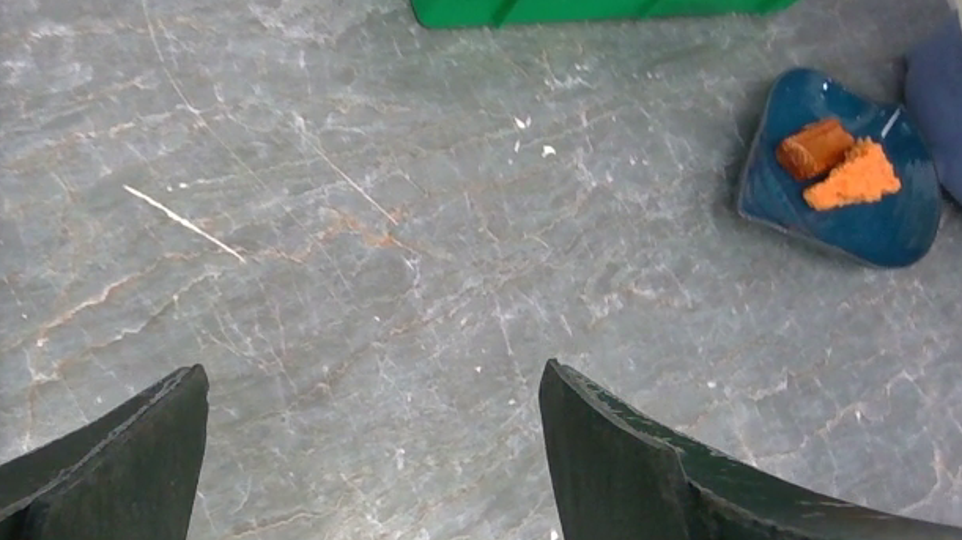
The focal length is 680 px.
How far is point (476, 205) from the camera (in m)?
0.403
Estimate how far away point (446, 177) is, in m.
0.402
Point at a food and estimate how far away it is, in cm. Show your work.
Location: (862, 181)
Opposite edges: (806, 201), (888, 161)
Size in pixels = √((888 - 806)² + (201 - 161)²) = 91 px
Actual size ≈ 6.5 cm
Depth = focal length × actual size / size in pixels = 680 × 6.5 / 91 = 48.6 cm
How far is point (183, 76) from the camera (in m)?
0.367
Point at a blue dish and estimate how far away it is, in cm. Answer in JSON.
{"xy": [880, 232], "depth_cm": 48.6}
